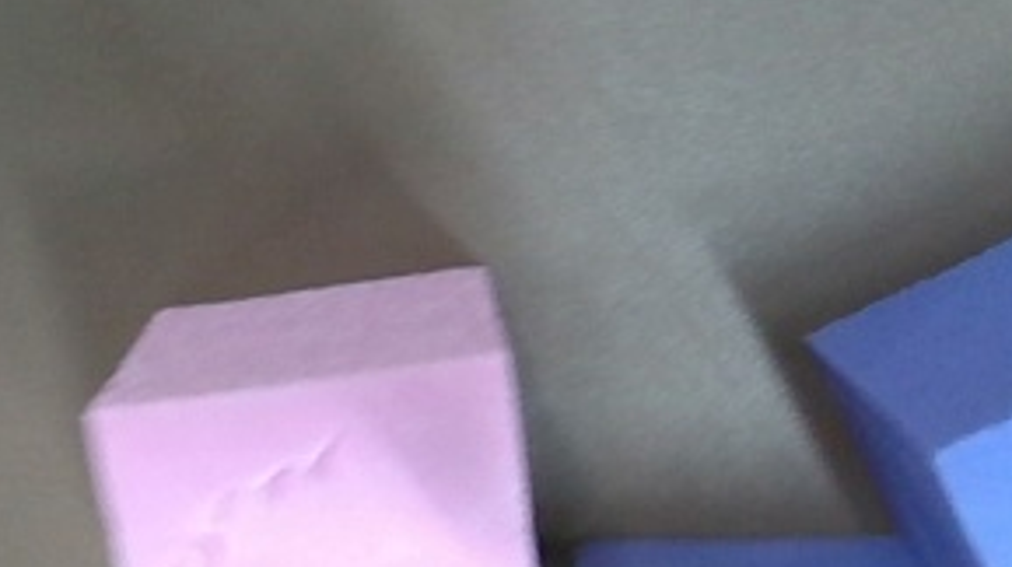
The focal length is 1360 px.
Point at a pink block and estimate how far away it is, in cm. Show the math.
Position in the image: (302, 456)
Edge pixels: (112, 566), (529, 513)
Apparent size = √((529 - 112)² + (566 - 513)²) = 420 px
Actual size ≈ 6.0 cm
Distance from the camera = focal length × actual size / apparent size = 1360 × 6.0 / 420 = 19.4 cm
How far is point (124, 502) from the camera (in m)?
0.192
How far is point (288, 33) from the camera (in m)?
0.236
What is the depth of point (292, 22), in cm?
23.5
